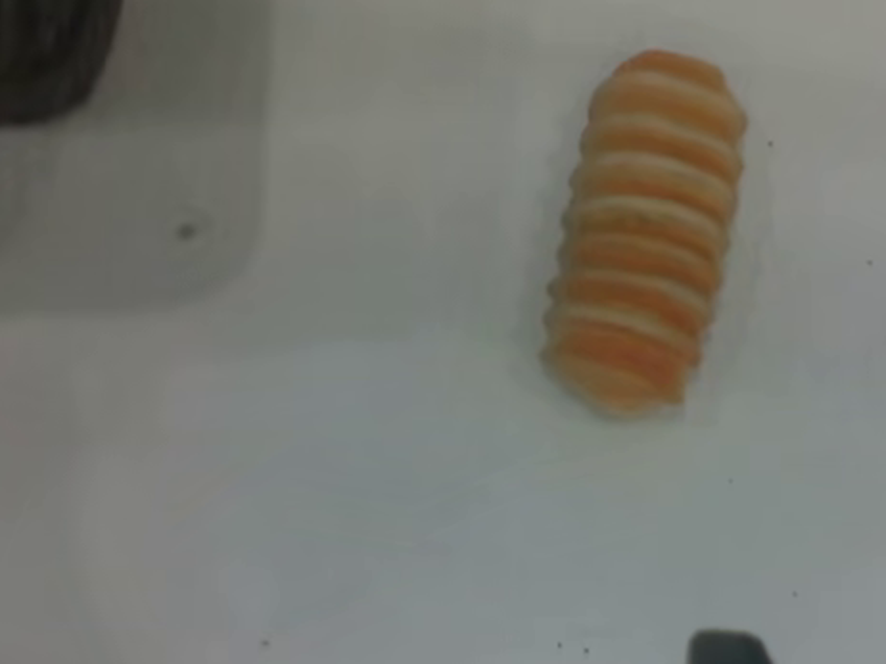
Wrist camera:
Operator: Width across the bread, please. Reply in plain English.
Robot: The width across the bread works out to 6.1 centimeters.
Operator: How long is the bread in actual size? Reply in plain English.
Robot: The estimate for the length of the bread is 14.5 centimeters.
